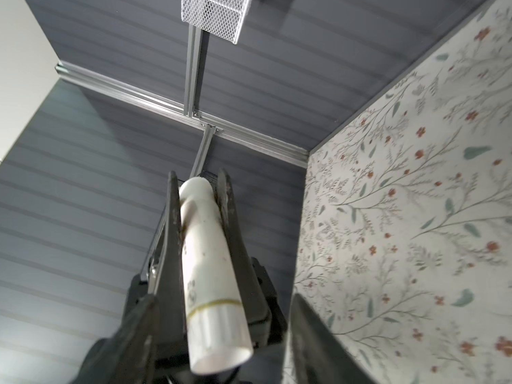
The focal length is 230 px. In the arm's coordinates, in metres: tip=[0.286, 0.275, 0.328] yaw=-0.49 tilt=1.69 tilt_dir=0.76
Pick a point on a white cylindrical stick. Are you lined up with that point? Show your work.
White cylindrical stick: pixel (220, 347)
Where the gripper would land, going straight down: (221, 305)
Gap right in the image: about -0.005 m
Gap up in the image: about -0.014 m
Image right, in the arm's axes = (cos(yaw), sin(yaw)) = (cos(-0.49), sin(-0.49)) = (0.882, -0.471)
Image up, in the arm's axes = (-sin(yaw), cos(yaw)) = (0.471, 0.882)
Move = gap right * image right + gap up * image up = -0.005 * (0.882, -0.471) + (-0.014) * (0.471, 0.882) = (-0.011, -0.010) m
Target = tip + move = (0.286, 0.275) + (-0.011, -0.010) = (0.275, 0.265) m
Length of the move = sqrt((-0.011)^2 + (-0.010)^2) = 0.015 m
Lined up (within 0.02 m)? 0.015 < 0.02, so yes
